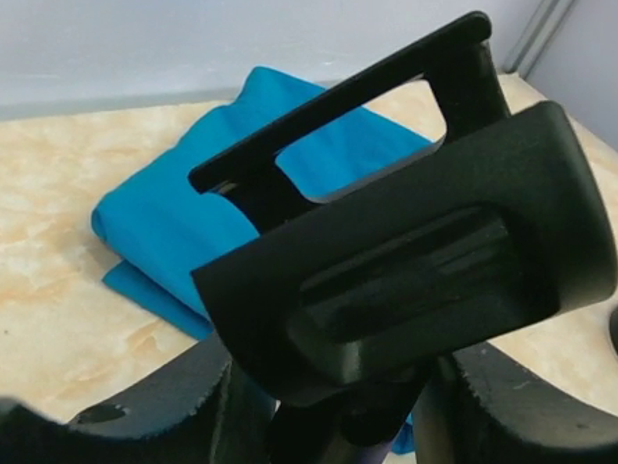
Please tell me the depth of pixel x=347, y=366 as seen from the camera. It's roughly 3.3 inches from the lens.
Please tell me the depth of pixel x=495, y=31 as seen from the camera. It's roughly 28.3 inches from the lens.
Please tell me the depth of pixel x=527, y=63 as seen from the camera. It's roughly 30.7 inches from the lens.
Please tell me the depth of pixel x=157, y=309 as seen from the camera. It's roughly 11.8 inches from the lens.
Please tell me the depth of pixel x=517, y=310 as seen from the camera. It's roughly 3.1 inches from the lens.
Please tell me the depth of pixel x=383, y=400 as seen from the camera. It's roughly 4.1 inches from the lens.
